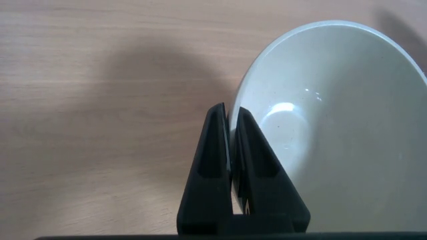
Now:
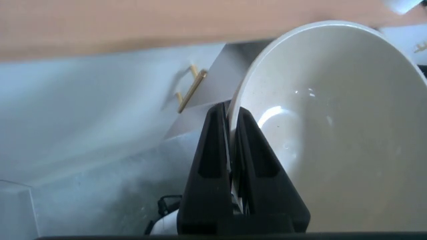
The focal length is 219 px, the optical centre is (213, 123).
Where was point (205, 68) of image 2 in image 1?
hidden
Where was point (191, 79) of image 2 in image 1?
hidden
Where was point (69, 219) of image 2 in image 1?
out of view
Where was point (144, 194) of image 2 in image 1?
out of view
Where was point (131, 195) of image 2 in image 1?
out of view
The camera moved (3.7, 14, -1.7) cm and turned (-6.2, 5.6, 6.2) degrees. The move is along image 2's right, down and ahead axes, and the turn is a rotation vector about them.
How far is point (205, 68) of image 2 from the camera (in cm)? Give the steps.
Match in image 1: hidden, so can't triangulate
Depth ≈ 35.3 cm
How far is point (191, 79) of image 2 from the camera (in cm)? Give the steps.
Match in image 1: hidden, so can't triangulate
Depth ≈ 36.8 cm
